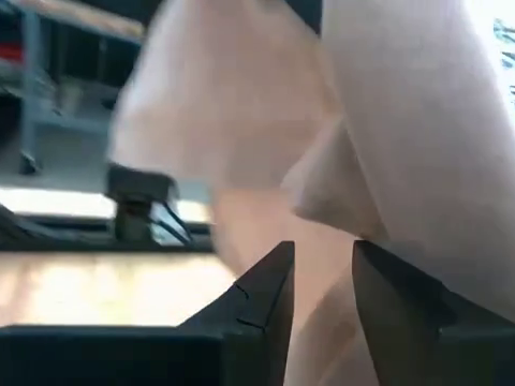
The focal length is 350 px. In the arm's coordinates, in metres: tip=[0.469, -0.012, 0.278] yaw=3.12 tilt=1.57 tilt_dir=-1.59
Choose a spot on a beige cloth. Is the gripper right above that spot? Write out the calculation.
Beige cloth: at (410, 167)
Where the gripper would land: (323, 253)
Offset right in the image ≈ 0.008 m
Offset up in the image ≈ -0.018 m (measured in the arm's xy plane; from this camera angle, the point appears above the landing spot)
Image right, in the arm's axes = (cos(yaw), sin(yaw)) = (cos(3.12), sin(3.12)) = (-1.000, 0.022)
Image up, in the arm's axes = (-sin(yaw), cos(yaw)) = (-0.022, -1.000)
Move = offset right × image right + offset up × image up = 0.008 × (-1.000, 0.022) + (-0.018) × (-0.022, -1.000) = (-0.008, 0.018) m
Goal = tip + move = (0.469, -0.012) + (-0.008, 0.018) = (0.461, 0.006) m
Distance to move = √((-0.008)² + 0.018²) = 0.01970 m
Lined up (within 0.02 m)? 0.01970 < 0.02, so yes
